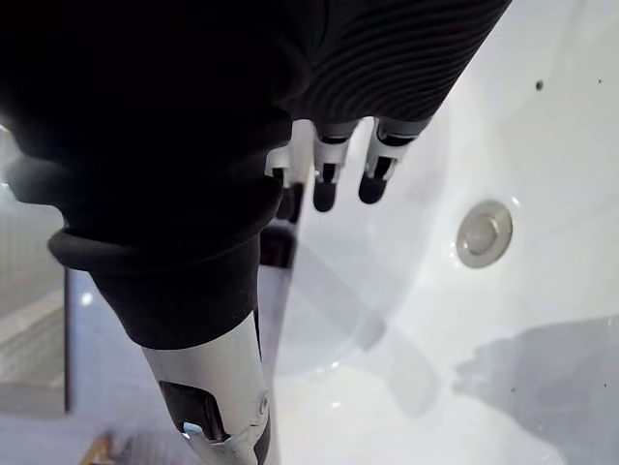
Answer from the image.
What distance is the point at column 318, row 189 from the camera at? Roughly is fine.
The point at column 318, row 189 is at a depth of 17 cm.
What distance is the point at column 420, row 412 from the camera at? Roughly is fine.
The point at column 420, row 412 is at a depth of 23 cm.
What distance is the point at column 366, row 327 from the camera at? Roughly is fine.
The point at column 366, row 327 is at a depth of 32 cm.
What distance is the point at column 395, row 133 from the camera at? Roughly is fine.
The point at column 395, row 133 is at a depth of 11 cm.
